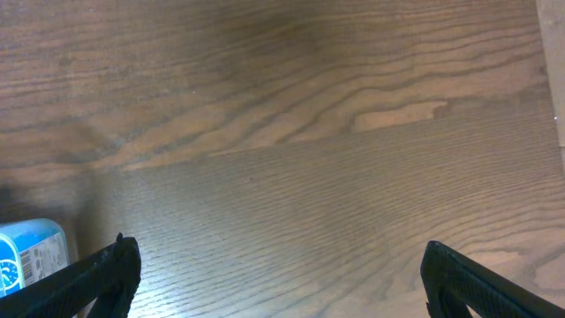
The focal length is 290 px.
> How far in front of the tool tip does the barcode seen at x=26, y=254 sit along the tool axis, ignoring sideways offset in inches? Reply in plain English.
Ignoring sideways offset, the barcode seen at x=26, y=254 is ahead of the fingertips along the gripper's pointing direction by 3.0 inches.
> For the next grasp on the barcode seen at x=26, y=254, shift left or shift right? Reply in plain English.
In this image, the barcode seen at x=26, y=254 sits on the gripper's left.
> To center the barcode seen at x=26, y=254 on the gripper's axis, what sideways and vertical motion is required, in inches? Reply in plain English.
To center the barcode seen at x=26, y=254 on the tool axis, the gripper moves 6.9 inches left and 2.8 inches down.
